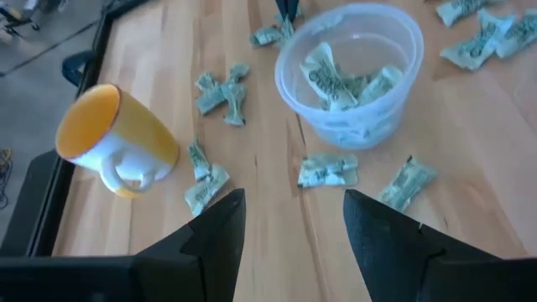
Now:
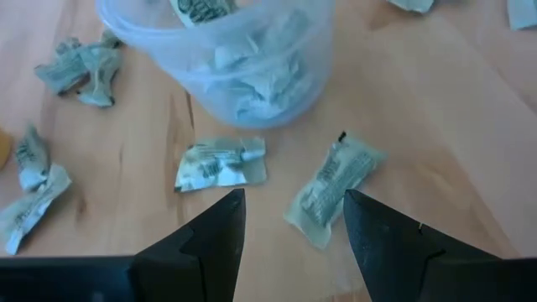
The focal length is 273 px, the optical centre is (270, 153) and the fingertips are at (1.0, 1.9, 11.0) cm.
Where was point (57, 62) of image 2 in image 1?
[206, 94]
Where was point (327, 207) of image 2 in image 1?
[399, 202]
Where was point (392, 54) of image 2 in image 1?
[448, 100]
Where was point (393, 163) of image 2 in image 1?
[443, 178]
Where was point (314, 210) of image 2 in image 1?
[391, 203]
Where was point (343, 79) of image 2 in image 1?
[412, 117]
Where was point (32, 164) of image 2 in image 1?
[202, 164]
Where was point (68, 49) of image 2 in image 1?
[209, 83]
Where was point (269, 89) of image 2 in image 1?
[364, 129]
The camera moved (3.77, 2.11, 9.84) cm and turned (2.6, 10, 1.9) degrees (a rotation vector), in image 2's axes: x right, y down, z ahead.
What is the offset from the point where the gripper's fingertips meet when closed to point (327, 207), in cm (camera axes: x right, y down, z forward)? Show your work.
Same point in image 1: (399, 202)
Lens distortion: small
Without the rotation = (399, 202) rotated by (-2.6, -10, -1.9) degrees = (347, 208)
Parallax in x = 347 − 327 = 20 px
Pixels from centre = 347 − 270 = 77 px
Depth = (focal length × move right − pixels from centre × move ahead) ÷ parallax = (273 × 3.77 − 77 × 9.84) ÷ 20 = (1029.21 − 757.68) ÷ 20 = 271.53 ÷ 20 = 13.6 cm
Right of the camera = (x − centre x) × depth ÷ focal length = (327 − 270) × 13.6 ÷ 273 = 2.8 cm
Down from the camera = (y − centre y) × depth ÷ focal length = (207 − 153) × 13.6 ÷ 273 = 2.7 cm
Offset = (right, down, depth) − fingertips = (2.8, 2.7, 13.6) − (1.0, 1.9, 11.0) = (1.8, 0.8, 2.6) cm
Would the fingertips close on that exact spot? no
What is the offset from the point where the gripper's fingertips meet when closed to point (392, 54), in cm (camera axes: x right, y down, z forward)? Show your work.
Same point in image 1: (448, 100)
Lens distortion: small
Without the rotation = (448, 100) rotated by (-2.6, -10, -1.9) degrees = (384, 112)
Parallax in y = 112 − 54 = 58 px
Pixels from centre = 112 − 153 = -41 px
Depth = (focal length × move down − pixels from centre × move ahead) ÷ parallax = (273 × 2.11 − (-41) × 9.84) ÷ 58 = (576.03 − (-403.44)) ÷ 58 = 979.47 ÷ 58 = 16.9 cm
Right of the camera = (x − centre x) × depth ÷ focal length = (392 − 270) × 16.9 ÷ 273 = 7.6 cm
Down from the camera = (y − centre y) × depth ÷ focal length = (54 − 153) × 16.9 ÷ 273 = -6.1 cm
Offset = (right, down, depth) − fingertips = (7.6, -6.1, 16.9) − (1.0, 1.9, 11.0) = (6.6, -8.0, 5.9) cm
Would the fingertips close on that exact spot? no
